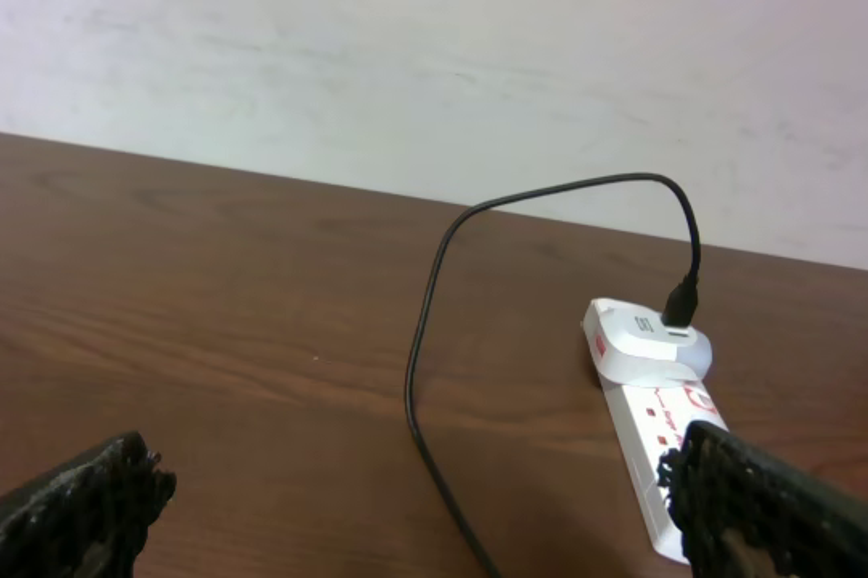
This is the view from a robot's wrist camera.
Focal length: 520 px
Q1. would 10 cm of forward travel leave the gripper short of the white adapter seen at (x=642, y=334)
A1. Yes.

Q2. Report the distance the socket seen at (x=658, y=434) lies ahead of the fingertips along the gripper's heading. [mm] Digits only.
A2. 168

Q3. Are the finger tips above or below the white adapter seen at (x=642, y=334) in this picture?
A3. Below.

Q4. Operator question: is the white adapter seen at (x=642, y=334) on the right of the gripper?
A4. Yes.

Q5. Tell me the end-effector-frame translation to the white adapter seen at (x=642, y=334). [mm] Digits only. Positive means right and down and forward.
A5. [151, 95, 219]

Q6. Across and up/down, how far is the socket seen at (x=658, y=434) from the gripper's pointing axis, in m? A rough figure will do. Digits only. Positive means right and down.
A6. [0.15, 0.13]

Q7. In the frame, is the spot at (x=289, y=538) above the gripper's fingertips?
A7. No.

